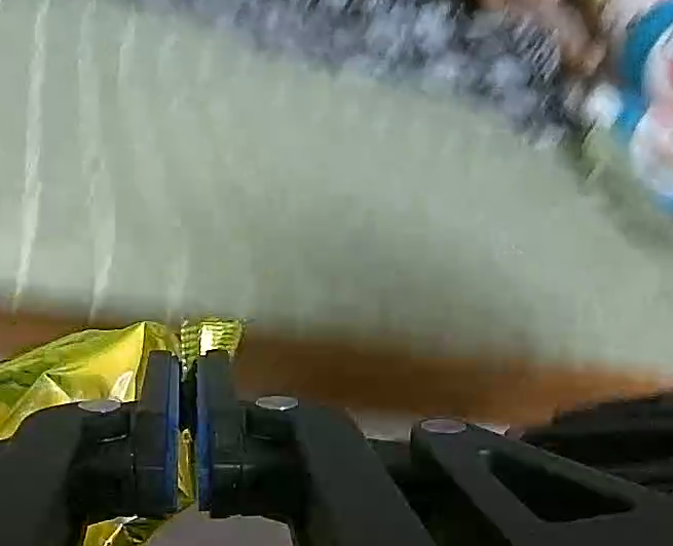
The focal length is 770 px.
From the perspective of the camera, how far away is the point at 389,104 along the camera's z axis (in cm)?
63.5

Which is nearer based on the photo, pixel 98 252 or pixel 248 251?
pixel 98 252

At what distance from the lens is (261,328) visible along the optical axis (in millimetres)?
321

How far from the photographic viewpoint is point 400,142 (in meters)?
0.567

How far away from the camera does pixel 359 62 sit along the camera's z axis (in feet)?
2.314

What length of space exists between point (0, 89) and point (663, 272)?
536mm

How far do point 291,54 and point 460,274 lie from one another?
11.47 inches

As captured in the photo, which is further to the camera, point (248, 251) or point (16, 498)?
point (248, 251)

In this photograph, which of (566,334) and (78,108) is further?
(566,334)

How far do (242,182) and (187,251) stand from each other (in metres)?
0.088

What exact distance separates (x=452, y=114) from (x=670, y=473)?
1.770 ft

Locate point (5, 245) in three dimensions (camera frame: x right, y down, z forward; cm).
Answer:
(-12.3, -0.9, 27.1)

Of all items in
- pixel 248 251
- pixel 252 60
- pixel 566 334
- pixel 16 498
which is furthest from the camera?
pixel 252 60

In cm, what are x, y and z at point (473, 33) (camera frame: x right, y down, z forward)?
(16.6, -27.4, 86.5)

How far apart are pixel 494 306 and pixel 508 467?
330 mm

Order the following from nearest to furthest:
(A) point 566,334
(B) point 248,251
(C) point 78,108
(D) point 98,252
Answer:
(D) point 98,252 < (B) point 248,251 < (C) point 78,108 < (A) point 566,334

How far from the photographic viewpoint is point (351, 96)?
60.5 cm

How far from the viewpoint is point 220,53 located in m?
0.553

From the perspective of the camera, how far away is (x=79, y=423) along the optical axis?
9.9 cm

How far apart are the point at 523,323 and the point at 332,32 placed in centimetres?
45.2

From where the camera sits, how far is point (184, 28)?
0.565 m

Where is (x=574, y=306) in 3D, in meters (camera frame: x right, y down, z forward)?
(0.153, 0.023, 0.476)

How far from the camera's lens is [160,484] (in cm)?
10.2
